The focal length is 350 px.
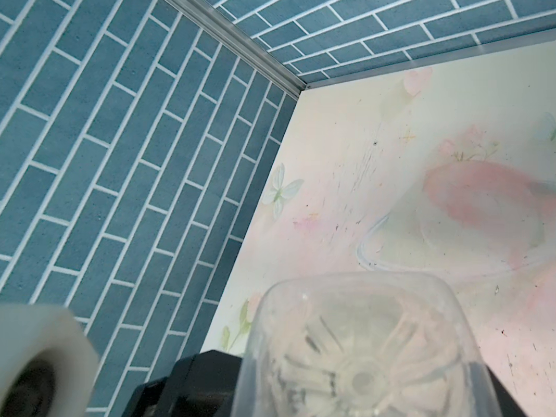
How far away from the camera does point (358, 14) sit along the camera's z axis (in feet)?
1.66

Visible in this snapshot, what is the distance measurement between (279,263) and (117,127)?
0.34m

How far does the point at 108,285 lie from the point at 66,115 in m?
0.26

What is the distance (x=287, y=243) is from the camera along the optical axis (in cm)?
62.4

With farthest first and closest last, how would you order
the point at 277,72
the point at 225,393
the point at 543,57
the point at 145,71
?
the point at 277,72
the point at 145,71
the point at 543,57
the point at 225,393

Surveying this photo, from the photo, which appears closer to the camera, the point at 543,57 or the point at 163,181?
the point at 543,57

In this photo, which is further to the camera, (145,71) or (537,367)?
(145,71)

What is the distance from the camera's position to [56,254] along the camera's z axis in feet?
2.09

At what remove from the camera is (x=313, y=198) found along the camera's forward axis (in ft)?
1.99

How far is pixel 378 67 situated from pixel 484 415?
0.63 metres

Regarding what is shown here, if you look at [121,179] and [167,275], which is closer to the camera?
[121,179]

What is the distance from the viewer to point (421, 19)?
45.5cm

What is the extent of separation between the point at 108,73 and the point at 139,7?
0.392 ft

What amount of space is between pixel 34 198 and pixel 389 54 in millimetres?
586

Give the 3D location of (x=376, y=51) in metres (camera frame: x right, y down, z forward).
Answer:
(0.173, -0.257, 0.577)

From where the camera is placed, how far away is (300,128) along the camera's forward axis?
0.72 metres

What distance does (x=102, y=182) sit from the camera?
25.79 inches

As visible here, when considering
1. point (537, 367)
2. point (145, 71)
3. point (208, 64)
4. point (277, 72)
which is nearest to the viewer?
point (537, 367)

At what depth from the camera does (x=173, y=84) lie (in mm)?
690

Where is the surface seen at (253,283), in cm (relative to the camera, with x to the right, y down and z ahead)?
(-3.3, 12.2, 66.0)

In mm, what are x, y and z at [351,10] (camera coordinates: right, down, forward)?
(114, -283, 507)

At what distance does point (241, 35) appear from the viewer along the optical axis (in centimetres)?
71.2

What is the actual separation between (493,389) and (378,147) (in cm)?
47.7
